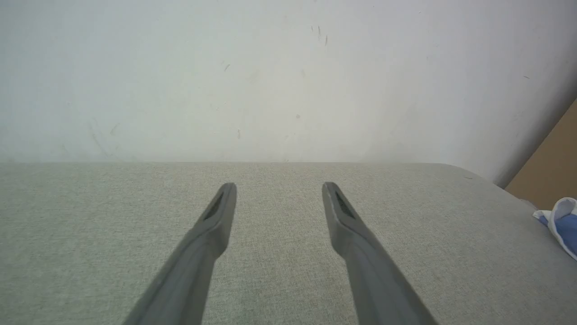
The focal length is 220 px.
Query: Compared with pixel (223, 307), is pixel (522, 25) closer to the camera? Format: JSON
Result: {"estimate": false}
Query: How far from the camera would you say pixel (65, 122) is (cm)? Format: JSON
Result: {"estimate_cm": 37.4}
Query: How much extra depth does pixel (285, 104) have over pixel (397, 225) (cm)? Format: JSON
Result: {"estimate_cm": 20.4}
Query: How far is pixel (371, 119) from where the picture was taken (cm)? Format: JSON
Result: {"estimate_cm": 54.2}
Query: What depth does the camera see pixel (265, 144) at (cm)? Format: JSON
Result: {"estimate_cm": 50.0}
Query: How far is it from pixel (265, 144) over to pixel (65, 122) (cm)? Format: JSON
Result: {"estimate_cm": 36.1}
